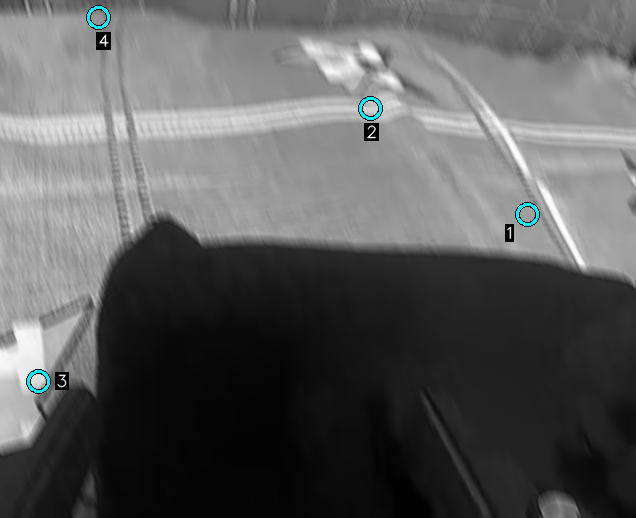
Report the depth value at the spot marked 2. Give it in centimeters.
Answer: 32.8 centimetres
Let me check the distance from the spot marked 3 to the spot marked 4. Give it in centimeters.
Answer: 26.0 centimetres
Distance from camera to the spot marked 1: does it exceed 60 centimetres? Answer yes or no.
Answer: No
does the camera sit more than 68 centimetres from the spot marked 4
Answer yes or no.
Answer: No
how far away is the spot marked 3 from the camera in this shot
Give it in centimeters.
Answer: 17.0 centimetres
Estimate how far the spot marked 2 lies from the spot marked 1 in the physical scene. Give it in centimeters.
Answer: 11.3 centimetres
